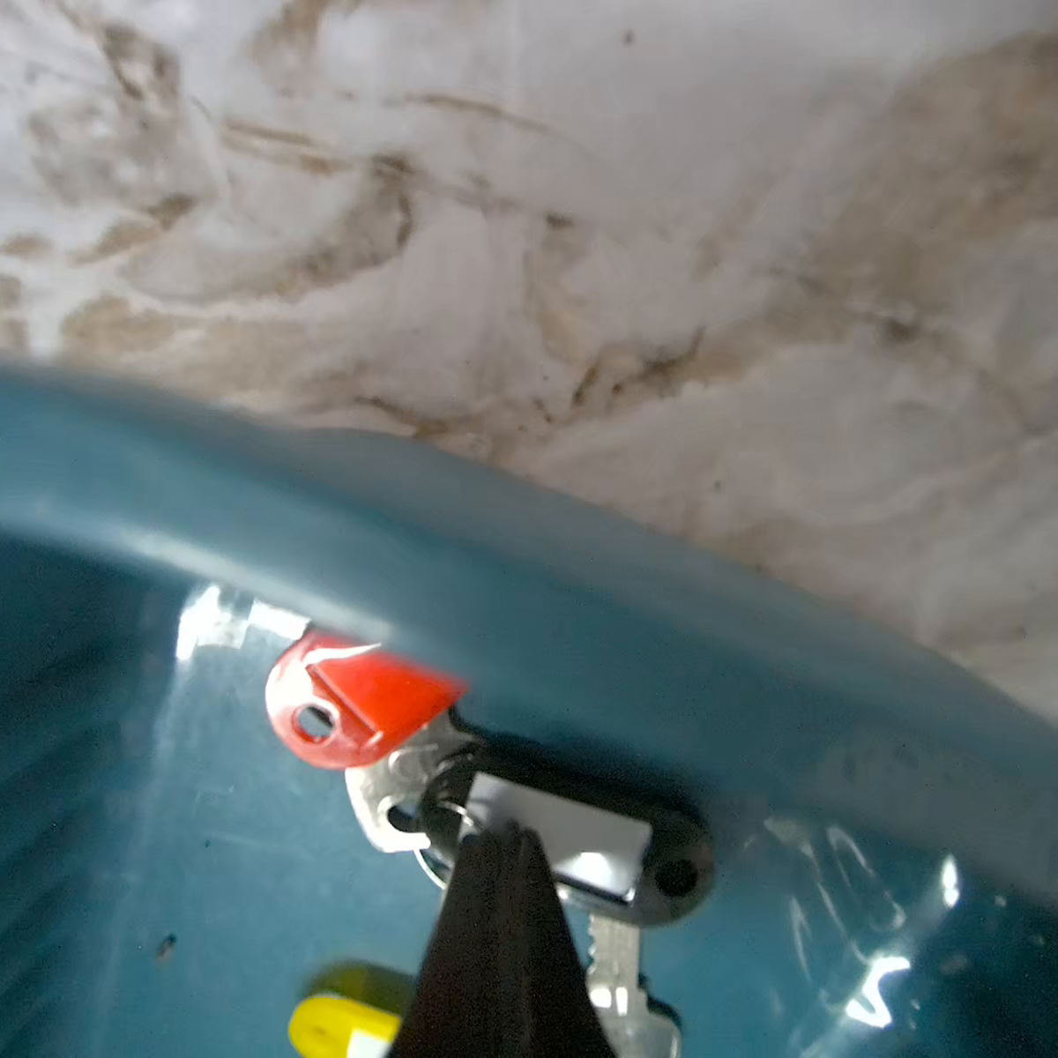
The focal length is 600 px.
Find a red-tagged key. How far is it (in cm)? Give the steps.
Pixel: (353, 699)
Edges: (270, 671), (411, 735)
Span in pixels = √((411 - 270)² + (735 - 671)²) = 155 px
Actual span ≈ 2.4 cm
Depth = focal length × actual span / span in pixels = 600 × 2.4 / 155 = 9.3 cm
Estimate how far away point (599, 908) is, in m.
0.092
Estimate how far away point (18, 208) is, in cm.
8.4
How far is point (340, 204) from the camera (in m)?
0.080
